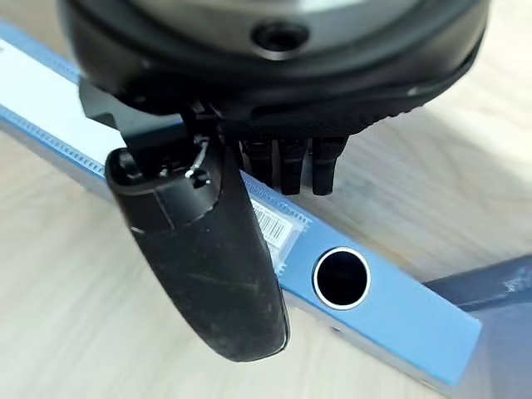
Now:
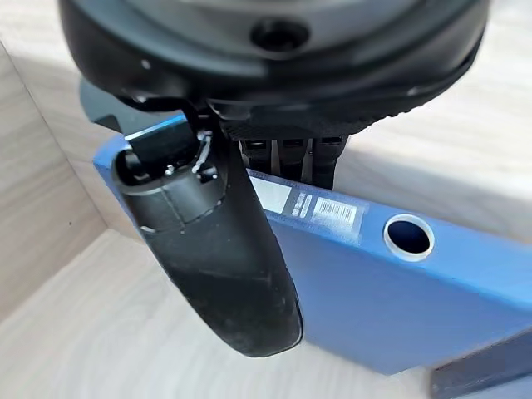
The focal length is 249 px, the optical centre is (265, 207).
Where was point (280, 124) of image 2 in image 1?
on the gripper
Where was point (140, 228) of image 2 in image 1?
on the gripper
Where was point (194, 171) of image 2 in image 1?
moved
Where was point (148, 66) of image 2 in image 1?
on the gripper
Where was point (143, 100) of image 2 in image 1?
on the gripper
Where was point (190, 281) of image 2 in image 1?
on the gripper
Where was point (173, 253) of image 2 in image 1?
on the gripper
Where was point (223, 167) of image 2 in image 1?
on the gripper
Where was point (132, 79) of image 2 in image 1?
on the gripper
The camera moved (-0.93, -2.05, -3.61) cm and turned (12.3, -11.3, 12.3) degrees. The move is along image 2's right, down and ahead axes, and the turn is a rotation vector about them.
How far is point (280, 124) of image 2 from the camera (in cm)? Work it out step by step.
Match in image 1: it moves with the camera, so can't triangulate
Depth by eye ≈ 6.0 cm
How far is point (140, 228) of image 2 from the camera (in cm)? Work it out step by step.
Match in image 1: it moves with the camera, so can't triangulate
Depth by eye ≈ 5.9 cm
